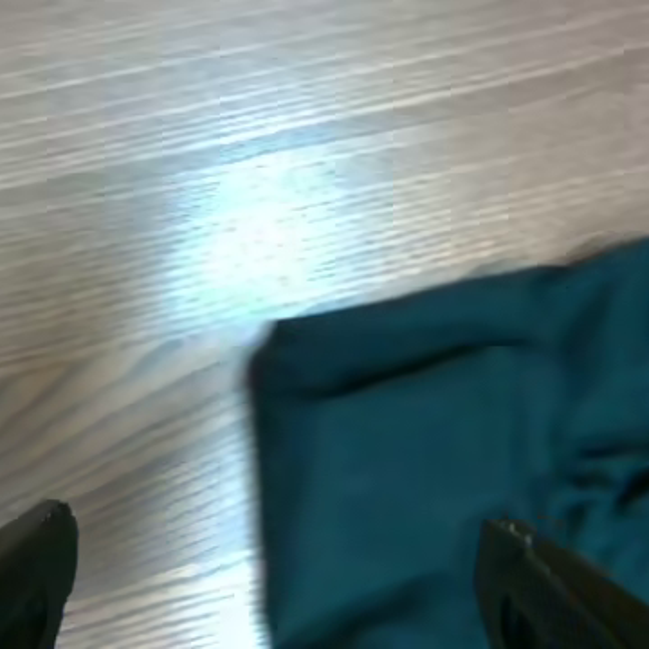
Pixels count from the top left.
Q1. With 400 mm more along my pointing direction, would I still be short of the dark fabric at 604,397?
A1. No

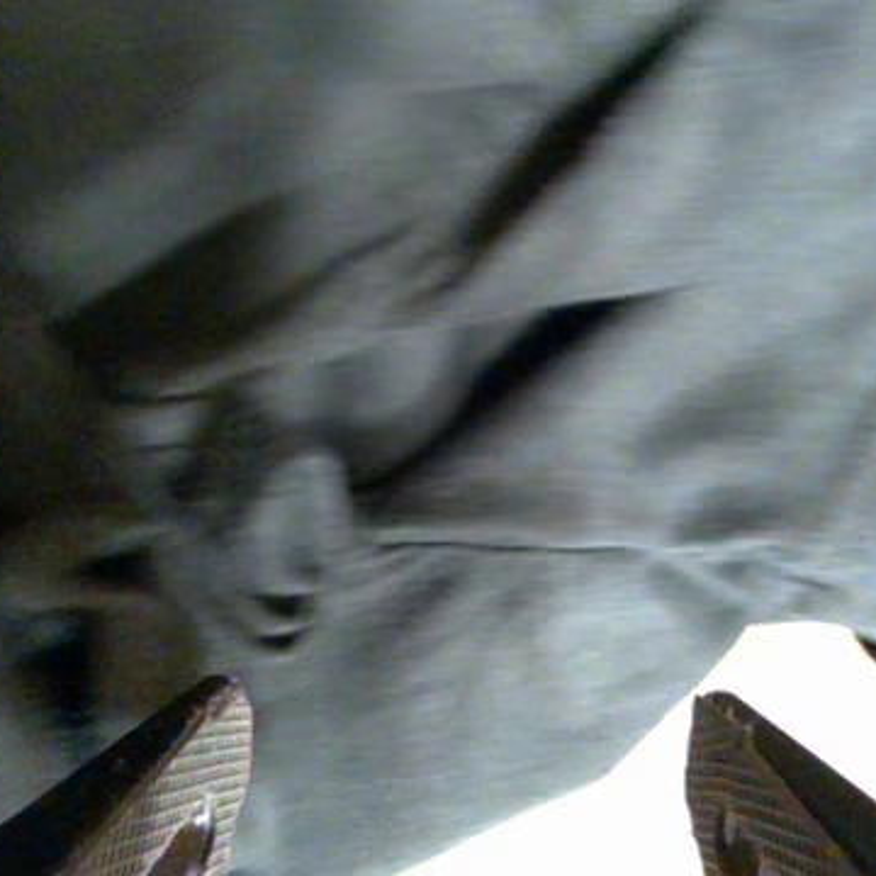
Q2. With 30 mm more along my pointing direction, would I still be short of the dark fabric at 592,332?
A2. Yes

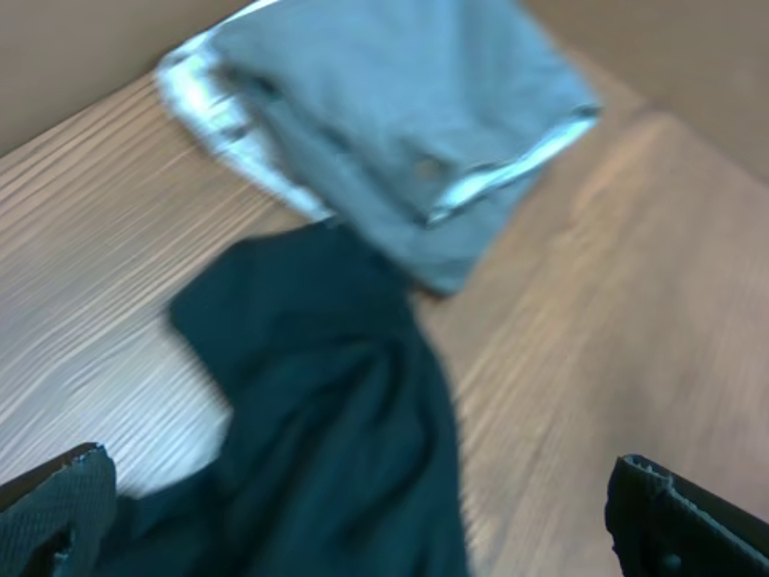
Q3. With 80 mm more along my pointing direction, would I still be short of the dark fabric at 324,496?
A3. Yes

